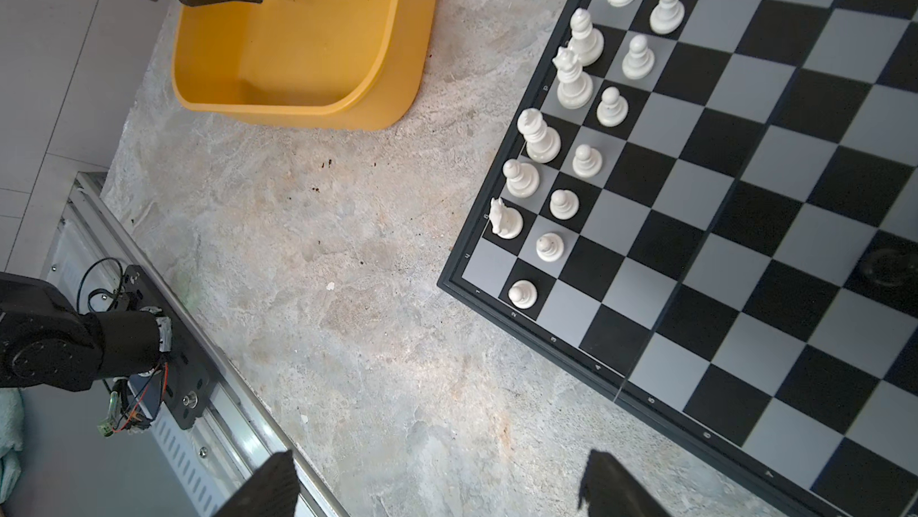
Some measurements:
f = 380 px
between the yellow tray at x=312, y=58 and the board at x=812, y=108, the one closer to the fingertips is the board.
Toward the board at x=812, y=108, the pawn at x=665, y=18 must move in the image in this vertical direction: down.
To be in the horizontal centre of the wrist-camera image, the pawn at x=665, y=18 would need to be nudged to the left.
